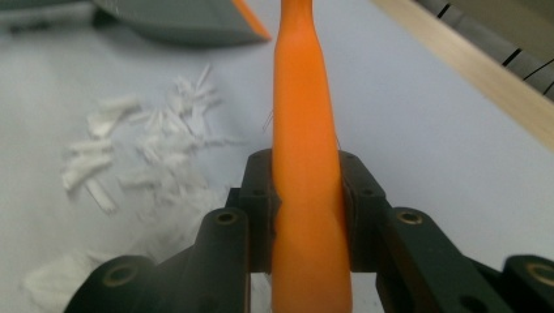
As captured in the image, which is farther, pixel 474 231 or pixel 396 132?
pixel 396 132

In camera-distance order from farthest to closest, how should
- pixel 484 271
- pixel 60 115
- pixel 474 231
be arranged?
1. pixel 60 115
2. pixel 474 231
3. pixel 484 271

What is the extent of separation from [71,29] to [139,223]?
21.9cm

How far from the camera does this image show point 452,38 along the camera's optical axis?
358mm

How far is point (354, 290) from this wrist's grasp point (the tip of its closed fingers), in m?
0.093

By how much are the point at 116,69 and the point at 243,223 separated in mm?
238

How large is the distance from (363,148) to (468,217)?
0.282 feet

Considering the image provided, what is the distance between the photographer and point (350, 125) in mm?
234

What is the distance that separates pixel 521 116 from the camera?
294 mm

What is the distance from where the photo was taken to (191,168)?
197 millimetres

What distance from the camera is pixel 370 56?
28.9 centimetres

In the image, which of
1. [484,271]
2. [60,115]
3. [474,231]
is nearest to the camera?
[484,271]

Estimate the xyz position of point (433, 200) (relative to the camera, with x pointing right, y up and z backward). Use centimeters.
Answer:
(11.2, -3.2, -20.2)

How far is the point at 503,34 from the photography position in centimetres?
111.6

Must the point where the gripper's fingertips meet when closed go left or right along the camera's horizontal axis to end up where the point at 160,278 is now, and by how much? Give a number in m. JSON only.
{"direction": "left", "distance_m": 0.033}

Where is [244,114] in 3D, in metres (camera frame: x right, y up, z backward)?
(-0.026, 0.034, -0.231)

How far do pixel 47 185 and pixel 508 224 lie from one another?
0.310 meters

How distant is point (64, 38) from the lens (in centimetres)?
26.1

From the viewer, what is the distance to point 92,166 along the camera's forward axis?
0.624ft

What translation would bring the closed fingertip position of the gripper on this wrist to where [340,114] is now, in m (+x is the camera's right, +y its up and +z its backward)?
(0.045, 0.042, -0.128)

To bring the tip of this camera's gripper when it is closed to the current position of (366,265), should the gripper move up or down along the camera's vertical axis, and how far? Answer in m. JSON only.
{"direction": "down", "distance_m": 0.024}

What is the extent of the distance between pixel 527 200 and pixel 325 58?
20.3 centimetres

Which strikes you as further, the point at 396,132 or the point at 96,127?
the point at 396,132

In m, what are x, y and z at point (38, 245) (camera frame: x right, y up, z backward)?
(-0.135, -0.051, -0.160)

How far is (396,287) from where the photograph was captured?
64 mm

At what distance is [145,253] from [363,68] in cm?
24.4
